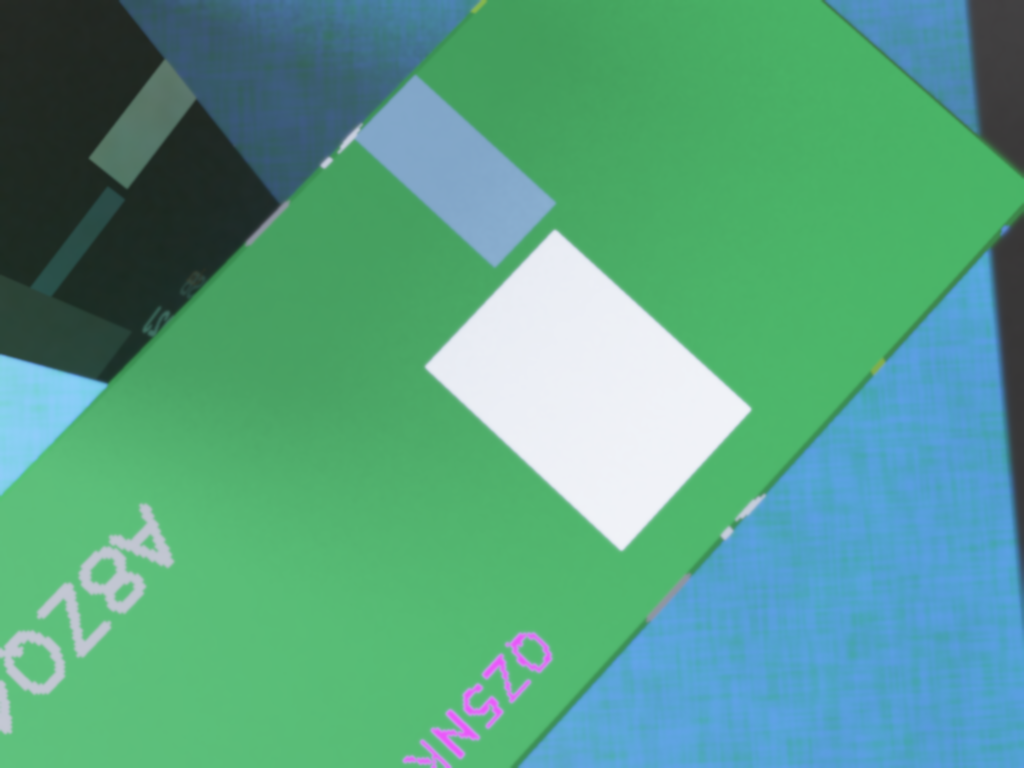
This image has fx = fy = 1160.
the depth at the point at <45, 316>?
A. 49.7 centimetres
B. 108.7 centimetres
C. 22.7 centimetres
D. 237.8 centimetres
C
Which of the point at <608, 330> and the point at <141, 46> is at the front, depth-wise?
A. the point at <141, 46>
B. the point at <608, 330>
B
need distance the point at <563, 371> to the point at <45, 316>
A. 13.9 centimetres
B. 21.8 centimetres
A
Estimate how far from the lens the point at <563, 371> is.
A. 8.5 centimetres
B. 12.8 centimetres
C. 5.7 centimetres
B
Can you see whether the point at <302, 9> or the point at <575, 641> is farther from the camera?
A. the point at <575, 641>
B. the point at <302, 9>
B
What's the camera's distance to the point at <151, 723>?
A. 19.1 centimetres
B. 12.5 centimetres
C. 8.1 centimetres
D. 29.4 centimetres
B
